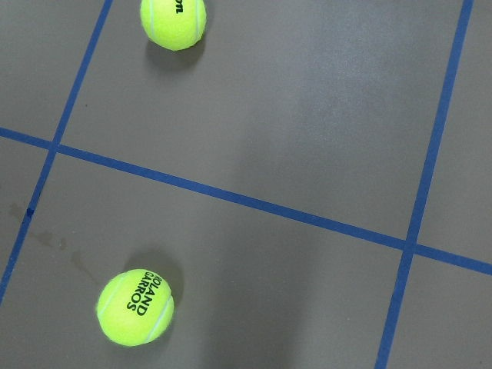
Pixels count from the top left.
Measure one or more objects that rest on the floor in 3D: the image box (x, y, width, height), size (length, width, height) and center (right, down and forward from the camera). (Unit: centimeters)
- yellow tennis ball: [96, 269, 78, 77], [6.4, 6.0, 6.7], [-9.8, 11.4, 33.9] cm

